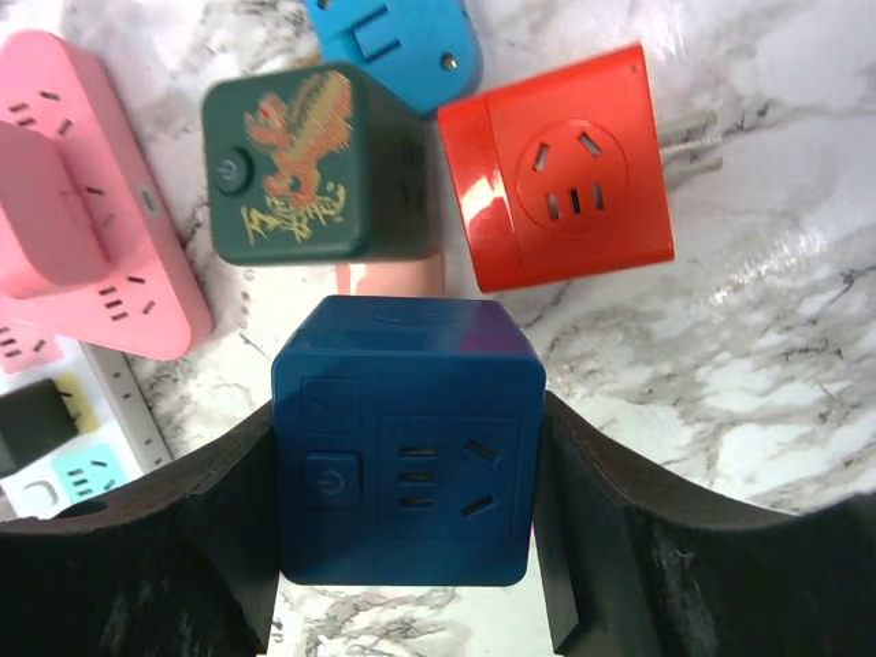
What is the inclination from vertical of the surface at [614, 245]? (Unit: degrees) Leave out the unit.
86

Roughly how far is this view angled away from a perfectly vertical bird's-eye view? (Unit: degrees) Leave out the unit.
25

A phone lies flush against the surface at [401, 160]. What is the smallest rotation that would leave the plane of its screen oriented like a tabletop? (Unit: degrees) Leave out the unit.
90

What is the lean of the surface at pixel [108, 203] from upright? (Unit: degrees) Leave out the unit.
66

